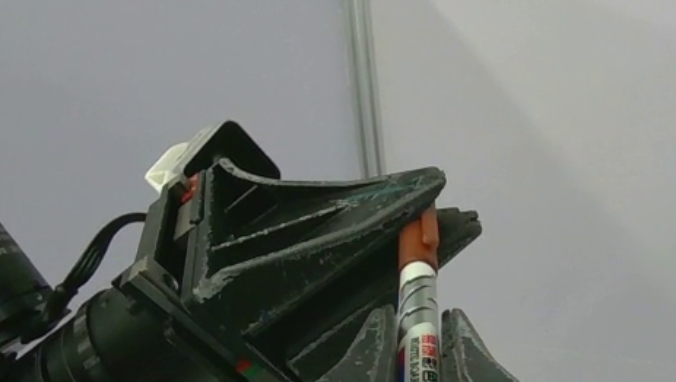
(1) Which is the more distant of the surface at (x=243, y=18) and the surface at (x=171, y=271)?
Solution: surface at (x=243, y=18)
(2) What is the distance between the surface at (x=171, y=271) and the surface at (x=524, y=347), measured point to point in centimetres?
Solution: 71.3
(3) How much distance separates the camera from the surface at (x=393, y=228) in centimetres?
Solution: 19.0
(4) What is the Euclidean distance between the surface at (x=121, y=325) and the surface at (x=511, y=336) in centimetres?
Solution: 70.9
(5) Would the surface at (x=511, y=336) be farther from the viewpoint than the surface at (x=162, y=359)? (yes/no)
Solution: yes
(6) The surface at (x=524, y=347) vs the surface at (x=121, y=325), which is nearer the lens?
Solution: surface at (x=121, y=325)
